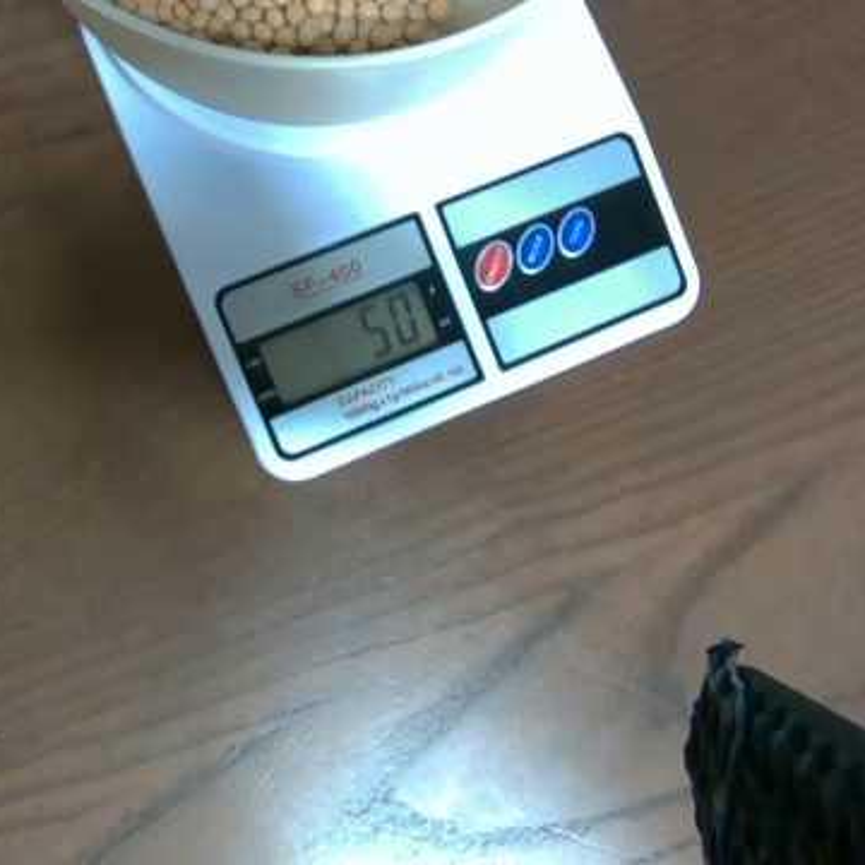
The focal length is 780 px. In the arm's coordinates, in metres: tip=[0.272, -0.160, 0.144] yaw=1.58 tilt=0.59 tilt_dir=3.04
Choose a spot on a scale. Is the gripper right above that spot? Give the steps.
Scale: at (431, 251)
Going straight down, the gripper lands at: (298, 604)
Offset right in the picture ≈ 0.038 m
Offset up in the picture ≈ 0.107 m
Picture right, in the arm's axes = (cos(yaw), sin(yaw)) = (cos(1.58), sin(1.58)) = (-0.009, 1.000)
Picture up, in the arm's axes = (-sin(yaw), cos(yaw)) = (-1.000, -0.009)
Move = offset right * picture right + offset up * picture up = 0.038 * (-0.009, 1.000) + 0.107 * (-1.000, -0.009) = (-0.107, 0.037) m
Goal = tip + move = (0.272, -0.160) + (-0.107, 0.037) = (0.165, -0.123) m
Distance to move = sqrt((-0.107)^2 + 0.037^2) = 0.113 m
Lined up (within 0.02 m)? 0.113 >= 0.02, so no
